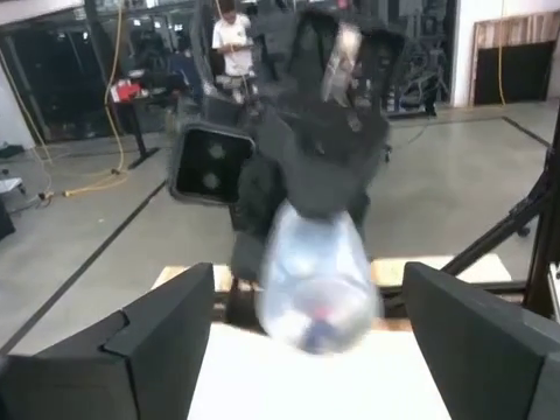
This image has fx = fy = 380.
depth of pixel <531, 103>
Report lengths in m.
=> 4.173 meters.
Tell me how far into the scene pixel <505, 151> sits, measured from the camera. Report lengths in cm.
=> 340.0 centimeters.
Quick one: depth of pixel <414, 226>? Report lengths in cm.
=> 251.7 centimeters.
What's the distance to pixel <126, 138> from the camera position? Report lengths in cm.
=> 495.6 centimeters.
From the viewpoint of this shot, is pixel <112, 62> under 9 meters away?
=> Yep.
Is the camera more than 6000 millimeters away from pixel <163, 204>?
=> Nope.
